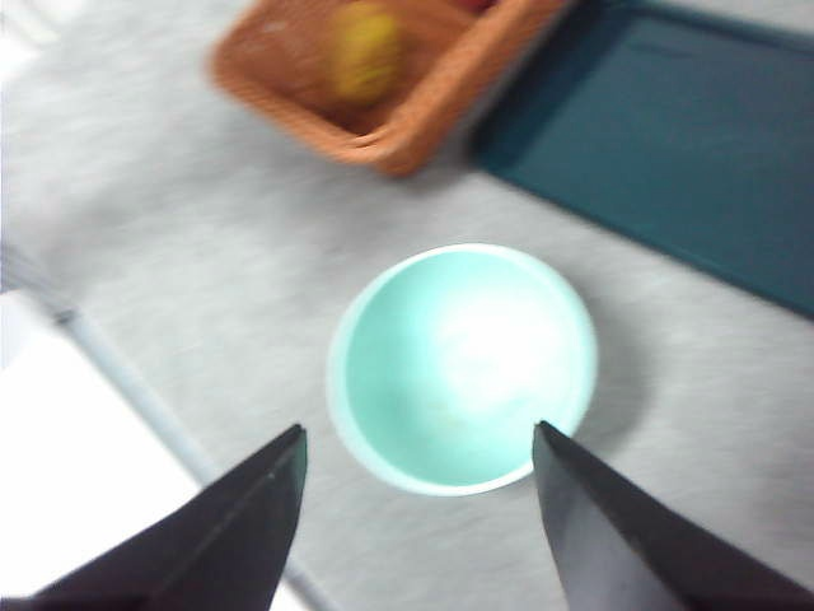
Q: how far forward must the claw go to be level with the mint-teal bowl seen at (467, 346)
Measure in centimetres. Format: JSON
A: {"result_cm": 18.5}
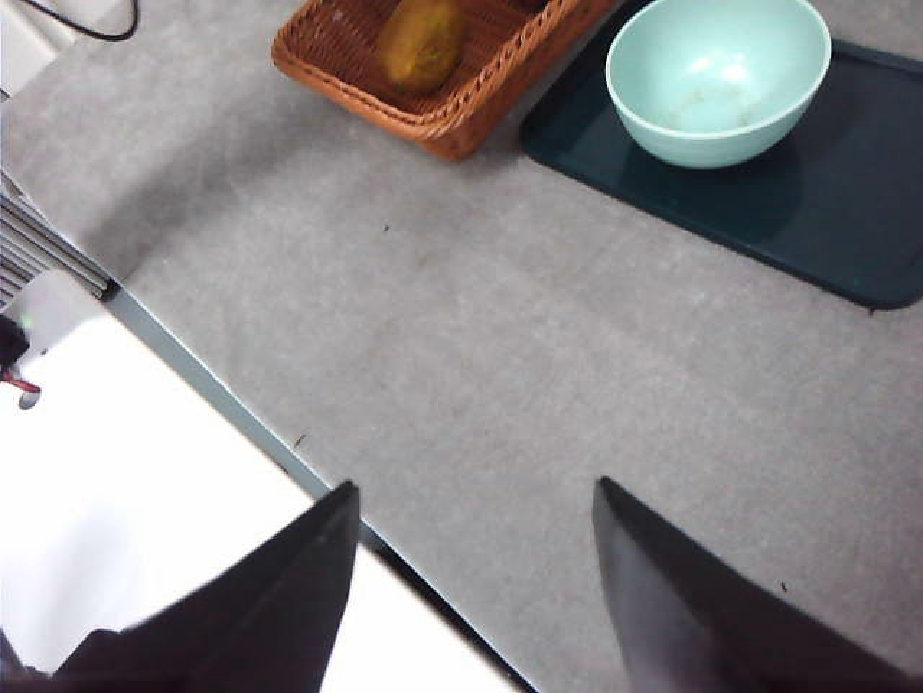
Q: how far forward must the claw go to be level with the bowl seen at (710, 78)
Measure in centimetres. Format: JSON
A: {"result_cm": 35.4}
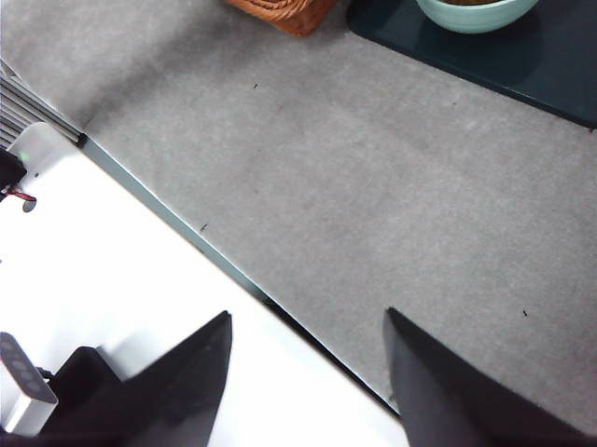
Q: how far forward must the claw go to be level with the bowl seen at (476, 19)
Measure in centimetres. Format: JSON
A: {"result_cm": 25.5}
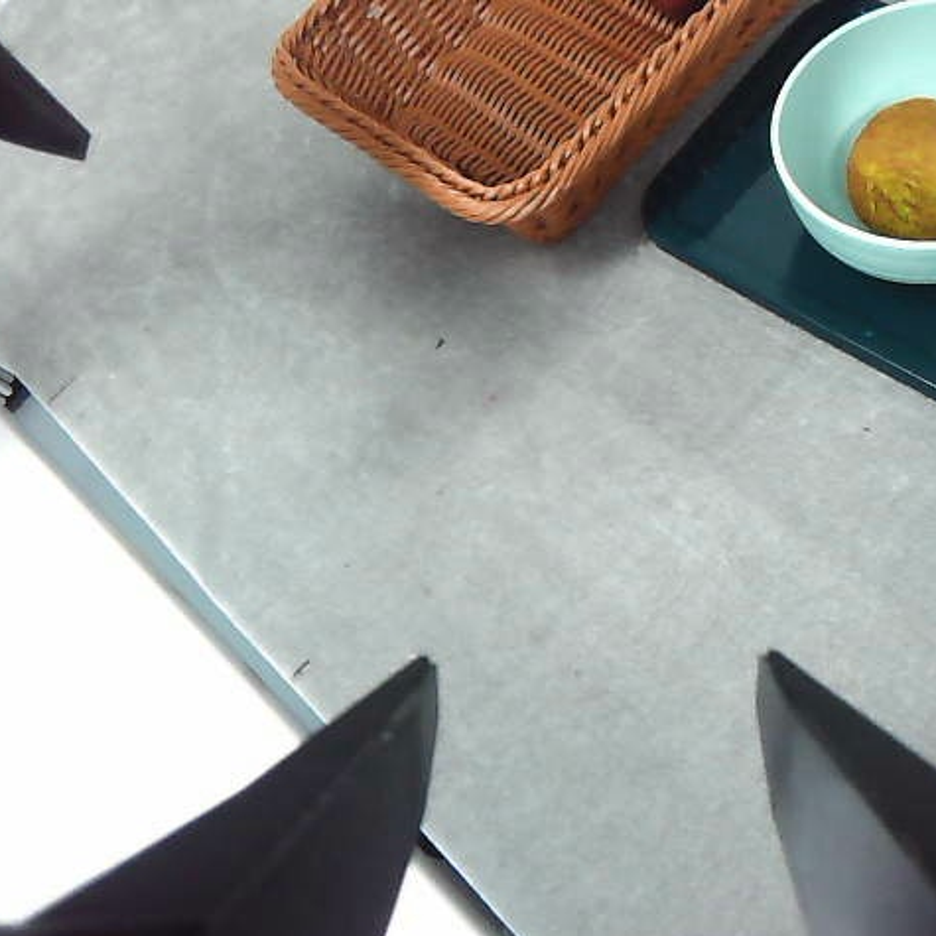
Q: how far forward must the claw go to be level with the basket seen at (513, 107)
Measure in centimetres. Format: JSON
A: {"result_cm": 38.5}
